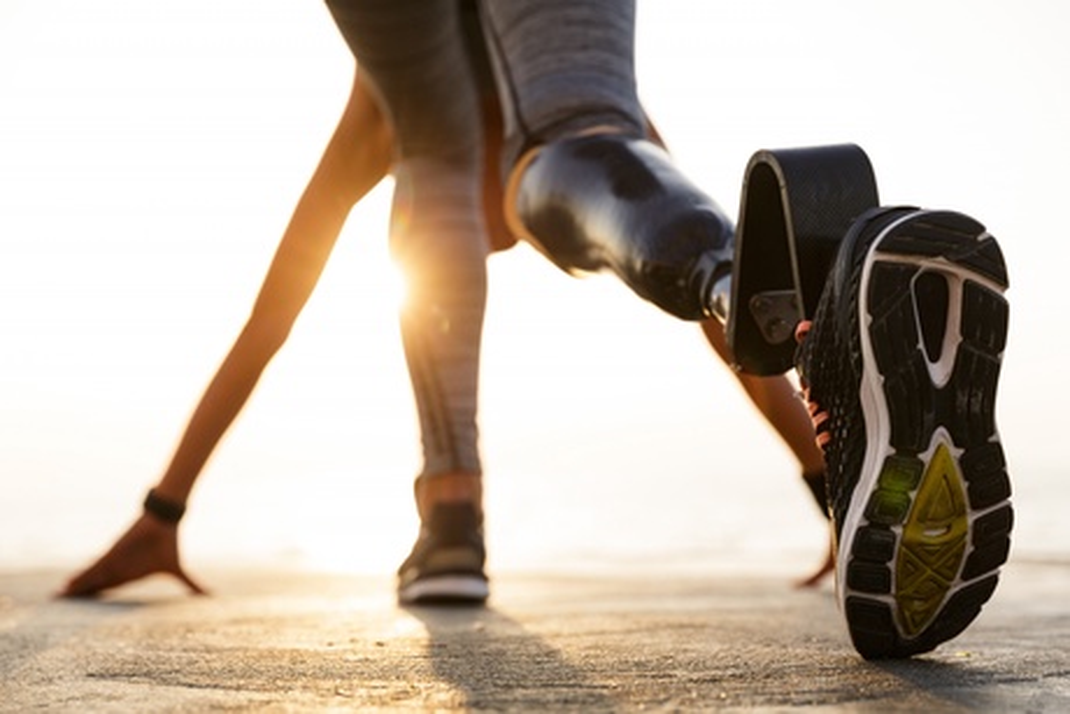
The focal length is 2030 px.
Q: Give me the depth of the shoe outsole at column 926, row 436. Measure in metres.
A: 1.2
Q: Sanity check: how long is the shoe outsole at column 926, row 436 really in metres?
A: 0.3
